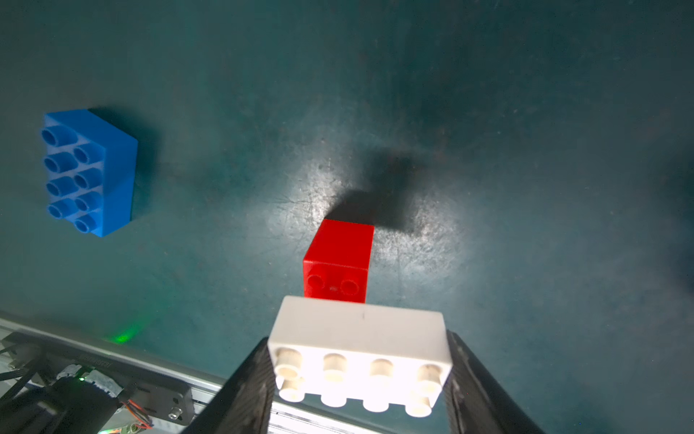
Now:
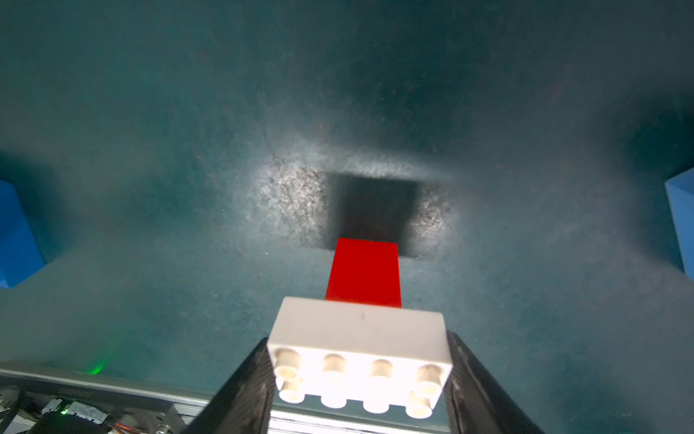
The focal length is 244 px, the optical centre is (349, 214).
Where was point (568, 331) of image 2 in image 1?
[617, 363]
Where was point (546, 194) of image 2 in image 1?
[626, 226]
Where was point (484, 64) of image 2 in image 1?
[599, 109]
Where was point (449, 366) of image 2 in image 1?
on the gripper
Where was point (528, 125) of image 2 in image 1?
[624, 164]
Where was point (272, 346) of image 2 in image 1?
on the gripper
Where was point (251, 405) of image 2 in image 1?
on the gripper
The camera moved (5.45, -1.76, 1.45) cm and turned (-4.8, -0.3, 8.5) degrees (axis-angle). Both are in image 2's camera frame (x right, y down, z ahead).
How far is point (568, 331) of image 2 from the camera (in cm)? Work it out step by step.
Match in image 1: (617, 363)
Lens distortion: small, but non-square pixels can throw off triangulation
Depth ≈ 15.8 cm
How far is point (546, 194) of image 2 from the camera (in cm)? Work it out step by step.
Match in image 1: (626, 226)
Lens distortion: small
Without the rotation = (626, 226) rotated by (4.8, 0.3, -8.5) degrees = (628, 164)
Shift in x = 628 - 546 = 82 px
Pixels from centre = 628 - 349 = 279 px
Depth = (focal length * move right - pixels from centre * move ahead) / shift = (244 * 5.45 - 279 * 1.45) / 82 = (1329.8 - 404.55) / 82 = 925.25 / 82 = 11.3 cm
